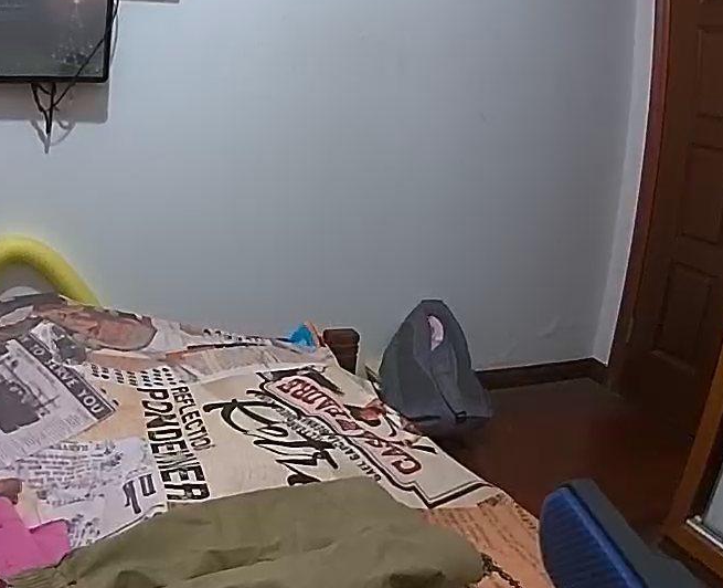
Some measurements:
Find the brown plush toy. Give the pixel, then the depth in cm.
I can't spot any brown plush toy.

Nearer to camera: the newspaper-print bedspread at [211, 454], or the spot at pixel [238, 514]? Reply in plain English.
Of the newspaper-print bedspread at [211, 454] and the spot at pixel [238, 514], nearest the camera position is the spot at pixel [238, 514].

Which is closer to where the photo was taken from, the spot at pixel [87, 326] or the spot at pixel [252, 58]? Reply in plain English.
The nearer to the camera, of the spot at pixel [87, 326] and the spot at pixel [252, 58], is the spot at pixel [87, 326].

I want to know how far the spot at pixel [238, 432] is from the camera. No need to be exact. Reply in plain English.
The spot at pixel [238, 432] appears at a camera distance of 81cm.

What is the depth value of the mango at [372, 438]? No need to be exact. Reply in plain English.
There isn't a mango in this view.

